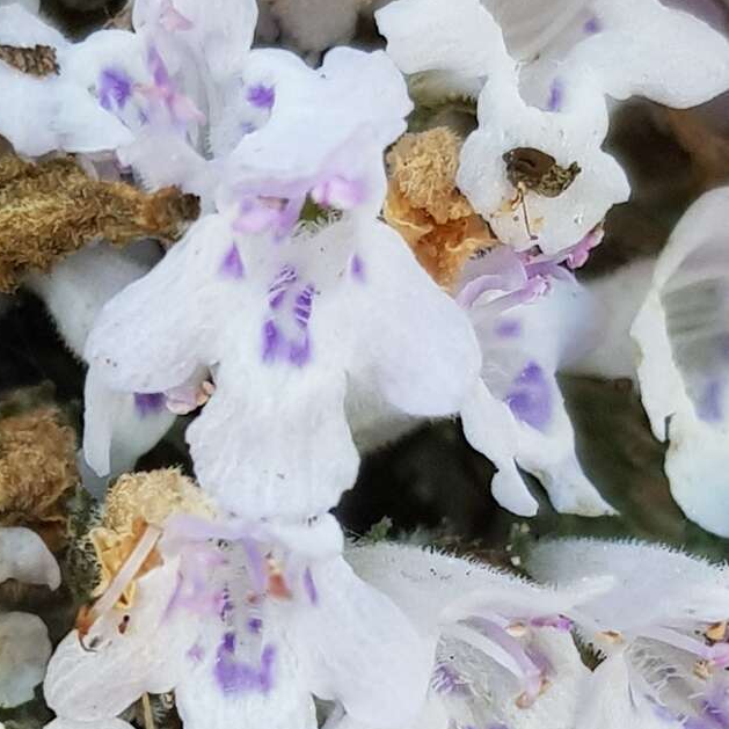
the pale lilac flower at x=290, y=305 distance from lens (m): 0.06
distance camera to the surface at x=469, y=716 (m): 0.07
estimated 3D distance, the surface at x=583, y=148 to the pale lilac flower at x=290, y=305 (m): 0.01
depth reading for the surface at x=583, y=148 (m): 0.06
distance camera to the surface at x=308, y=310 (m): 0.06
